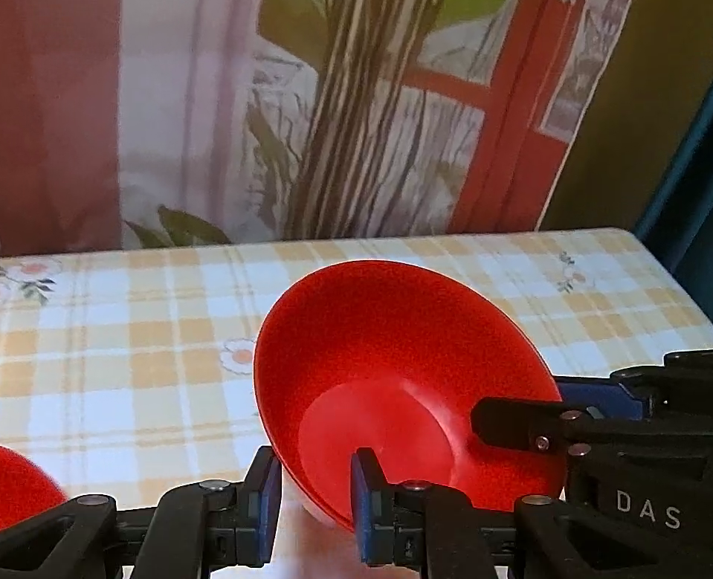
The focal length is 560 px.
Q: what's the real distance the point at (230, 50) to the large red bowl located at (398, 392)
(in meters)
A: 0.25 m
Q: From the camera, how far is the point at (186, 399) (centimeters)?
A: 26 cm
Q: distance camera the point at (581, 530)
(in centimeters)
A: 8 cm
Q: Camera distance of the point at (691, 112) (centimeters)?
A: 53 cm
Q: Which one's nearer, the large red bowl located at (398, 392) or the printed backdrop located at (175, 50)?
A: the large red bowl
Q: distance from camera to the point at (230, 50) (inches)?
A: 13 in
